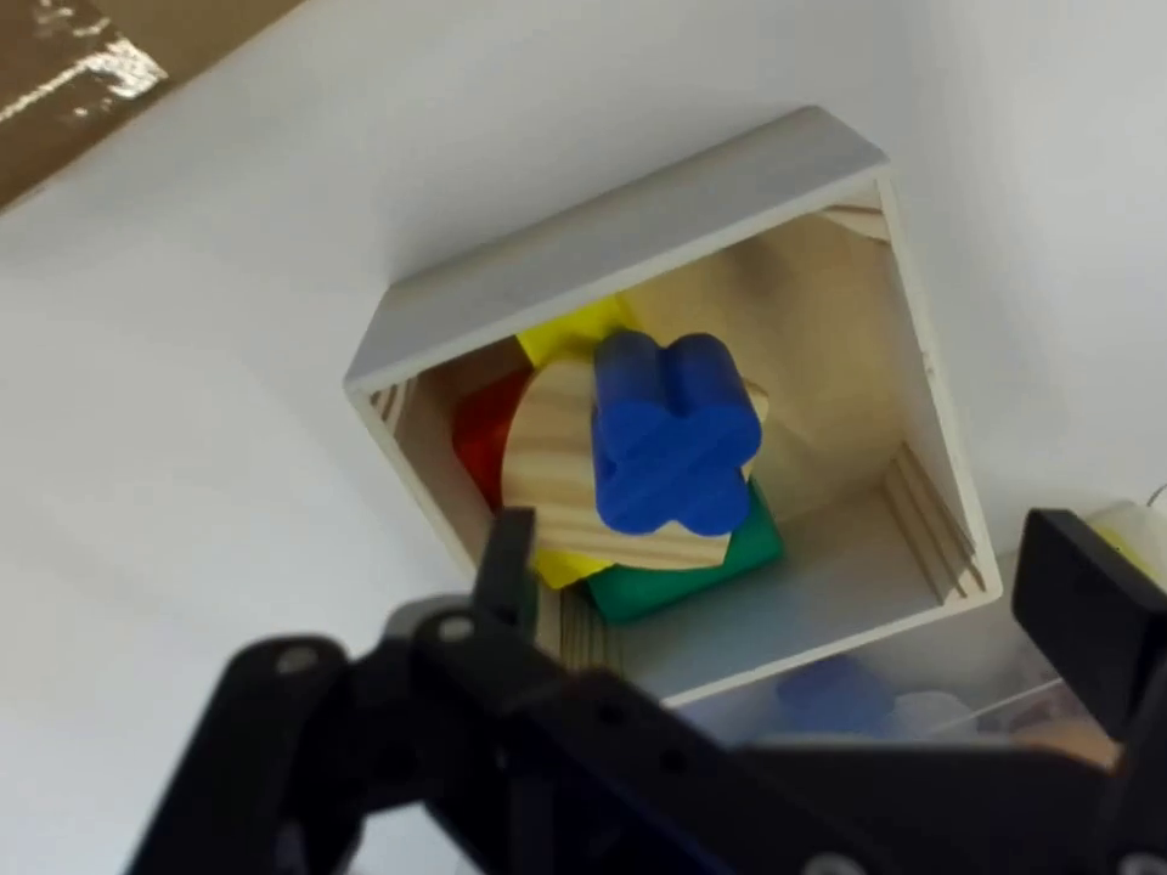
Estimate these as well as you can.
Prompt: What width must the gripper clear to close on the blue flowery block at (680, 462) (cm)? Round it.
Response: 4 centimetres

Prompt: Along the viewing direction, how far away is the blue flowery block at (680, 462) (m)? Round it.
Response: 0.20 metres

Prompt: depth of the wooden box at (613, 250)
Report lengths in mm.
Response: 212 millimetres

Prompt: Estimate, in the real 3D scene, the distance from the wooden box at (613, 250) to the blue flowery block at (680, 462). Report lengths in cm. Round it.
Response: 5 centimetres

